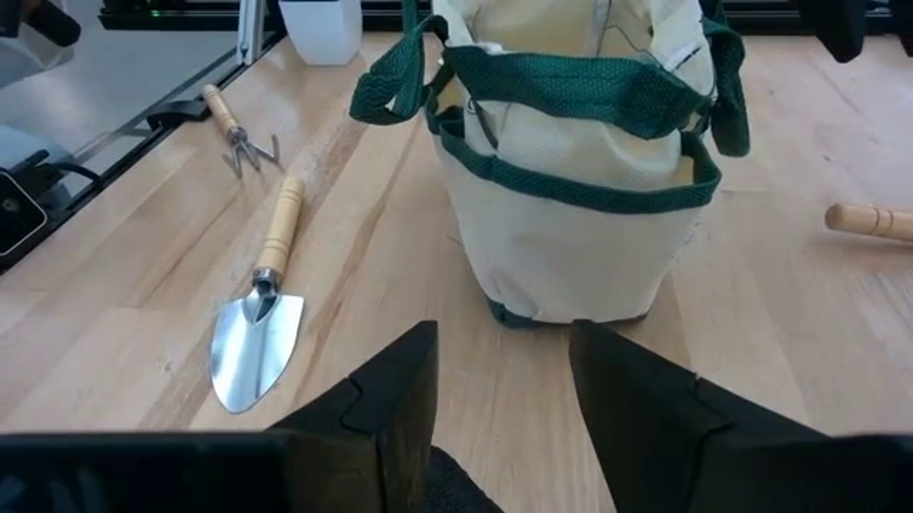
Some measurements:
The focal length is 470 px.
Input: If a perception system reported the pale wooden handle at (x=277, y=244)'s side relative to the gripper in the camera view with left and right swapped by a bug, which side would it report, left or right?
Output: right
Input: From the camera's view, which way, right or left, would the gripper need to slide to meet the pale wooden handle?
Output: left
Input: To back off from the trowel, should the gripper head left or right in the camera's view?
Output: right
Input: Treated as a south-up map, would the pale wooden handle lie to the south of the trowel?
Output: yes
